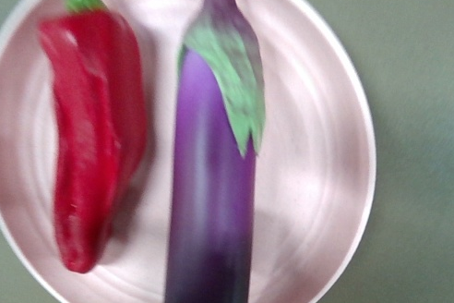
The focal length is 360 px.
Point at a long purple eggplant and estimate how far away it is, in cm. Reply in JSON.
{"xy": [221, 105], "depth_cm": 12.2}
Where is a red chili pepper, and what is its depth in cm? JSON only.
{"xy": [89, 44], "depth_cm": 14.7}
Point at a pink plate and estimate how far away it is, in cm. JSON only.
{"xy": [316, 158], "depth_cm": 17.7}
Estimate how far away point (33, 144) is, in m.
0.192
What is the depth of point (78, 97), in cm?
15.3
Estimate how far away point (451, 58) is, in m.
0.166
